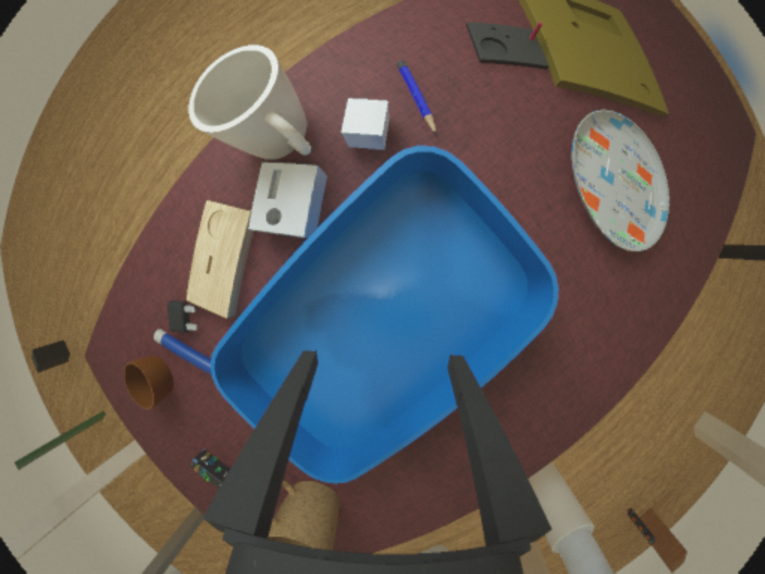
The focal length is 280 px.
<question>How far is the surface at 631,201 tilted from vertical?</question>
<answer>90 degrees</answer>
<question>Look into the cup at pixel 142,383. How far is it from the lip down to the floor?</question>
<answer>4.5 cm</answer>
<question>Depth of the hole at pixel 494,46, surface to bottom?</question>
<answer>0.6 cm</answer>
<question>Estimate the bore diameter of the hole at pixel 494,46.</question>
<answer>3.4 cm</answer>
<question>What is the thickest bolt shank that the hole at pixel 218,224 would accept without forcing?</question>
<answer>3.1 cm</answer>
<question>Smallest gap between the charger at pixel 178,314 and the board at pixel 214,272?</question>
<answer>0.7 cm</answer>
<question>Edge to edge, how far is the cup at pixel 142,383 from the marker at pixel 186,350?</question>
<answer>2.8 cm</answer>
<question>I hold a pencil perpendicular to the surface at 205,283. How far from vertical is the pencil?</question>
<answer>0 degrees</answer>
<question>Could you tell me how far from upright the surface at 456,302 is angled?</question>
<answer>90 degrees</answer>
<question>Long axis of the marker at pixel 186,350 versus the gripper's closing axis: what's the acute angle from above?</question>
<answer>17 degrees</answer>
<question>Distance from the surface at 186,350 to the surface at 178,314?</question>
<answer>4.5 cm</answer>
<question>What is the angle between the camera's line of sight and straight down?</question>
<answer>7 degrees</answer>
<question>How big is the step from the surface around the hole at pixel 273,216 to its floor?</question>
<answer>2.4 cm</answer>
